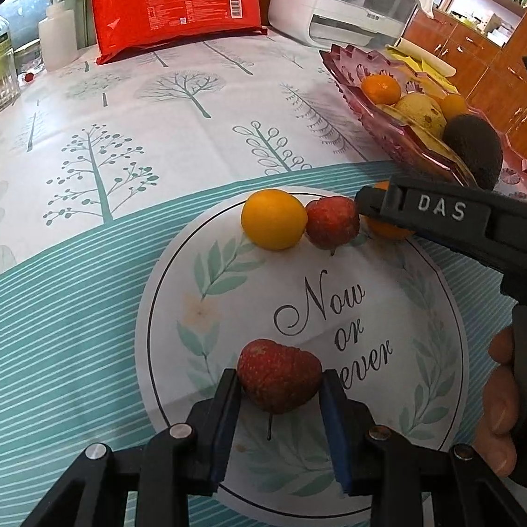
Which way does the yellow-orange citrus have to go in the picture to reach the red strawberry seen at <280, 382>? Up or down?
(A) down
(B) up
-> (A)
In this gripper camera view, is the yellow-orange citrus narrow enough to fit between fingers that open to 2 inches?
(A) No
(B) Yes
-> (B)
